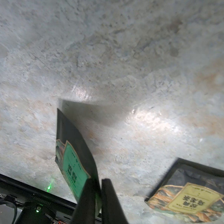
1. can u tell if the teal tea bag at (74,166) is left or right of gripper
left
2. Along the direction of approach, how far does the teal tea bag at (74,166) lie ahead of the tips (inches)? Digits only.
0.5
